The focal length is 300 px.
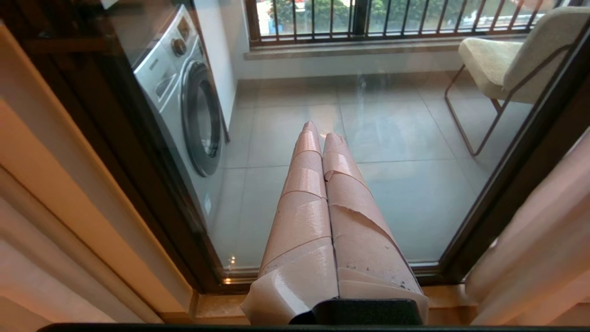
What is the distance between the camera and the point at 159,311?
95.7cm

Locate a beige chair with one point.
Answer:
[502,60]
